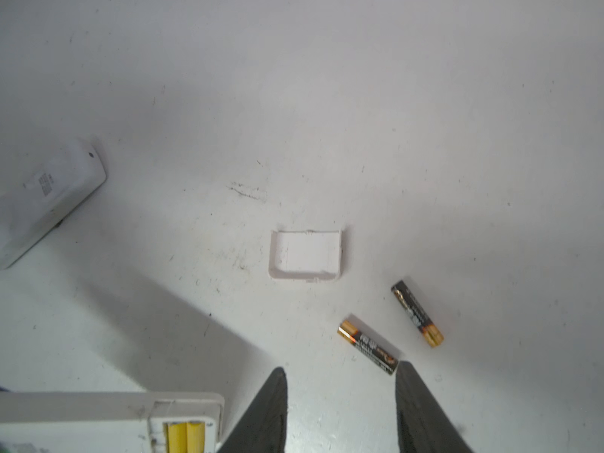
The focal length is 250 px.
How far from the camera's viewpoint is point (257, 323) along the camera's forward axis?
0.628 feet

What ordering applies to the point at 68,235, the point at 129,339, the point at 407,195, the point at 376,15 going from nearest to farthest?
the point at 407,195 < the point at 129,339 < the point at 376,15 < the point at 68,235

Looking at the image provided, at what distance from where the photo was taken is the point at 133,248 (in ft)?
0.813

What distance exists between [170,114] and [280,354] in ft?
0.819

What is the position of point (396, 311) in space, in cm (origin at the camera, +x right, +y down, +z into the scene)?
(6.6, 5.5, 16.4)

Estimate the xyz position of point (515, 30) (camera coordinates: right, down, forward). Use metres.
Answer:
(0.179, -0.155, 0.199)

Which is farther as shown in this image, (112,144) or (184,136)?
(112,144)

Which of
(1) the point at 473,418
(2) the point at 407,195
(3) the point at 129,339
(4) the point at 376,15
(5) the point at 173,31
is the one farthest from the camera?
(5) the point at 173,31

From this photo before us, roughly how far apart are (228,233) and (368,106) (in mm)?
159

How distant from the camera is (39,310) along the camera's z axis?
0.262 meters

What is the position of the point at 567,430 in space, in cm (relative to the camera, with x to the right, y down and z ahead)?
(14.9, 10.8, 11.8)

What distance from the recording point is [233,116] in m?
0.260

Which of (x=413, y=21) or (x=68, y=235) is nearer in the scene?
(x=413, y=21)

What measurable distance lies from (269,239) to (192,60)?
22.1 cm

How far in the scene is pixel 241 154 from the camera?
243 mm

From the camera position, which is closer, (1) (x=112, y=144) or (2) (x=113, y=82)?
(1) (x=112, y=144)

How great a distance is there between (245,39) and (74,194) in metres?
0.223

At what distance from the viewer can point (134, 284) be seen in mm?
236

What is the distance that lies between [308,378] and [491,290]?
135 millimetres

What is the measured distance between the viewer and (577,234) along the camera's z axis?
14.2cm

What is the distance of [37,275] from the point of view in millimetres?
276

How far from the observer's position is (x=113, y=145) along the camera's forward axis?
11.69 inches

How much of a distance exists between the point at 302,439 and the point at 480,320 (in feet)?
0.449
